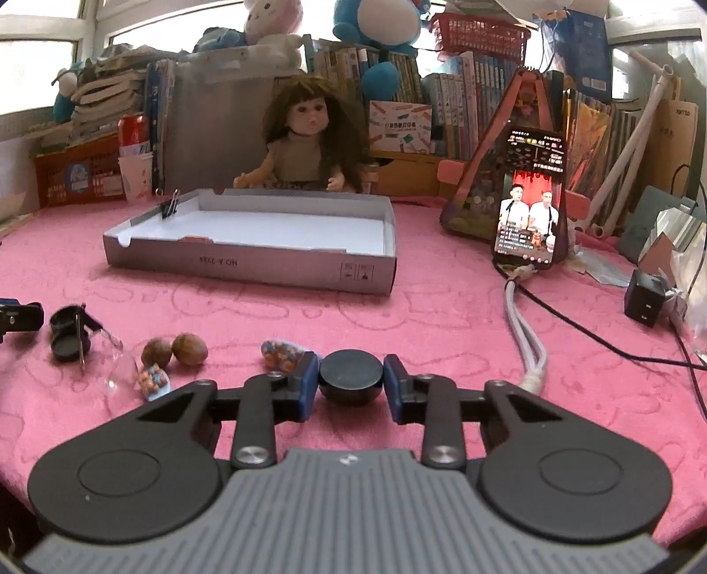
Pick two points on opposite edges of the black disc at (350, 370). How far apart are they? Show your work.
Real size ≈ 2.7 cm
Endpoints: (350, 349), (350, 405)
Size in the image = 405 - 349 = 56 px
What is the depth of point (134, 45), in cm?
57.6
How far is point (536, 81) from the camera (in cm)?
30.8
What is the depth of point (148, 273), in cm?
28.1
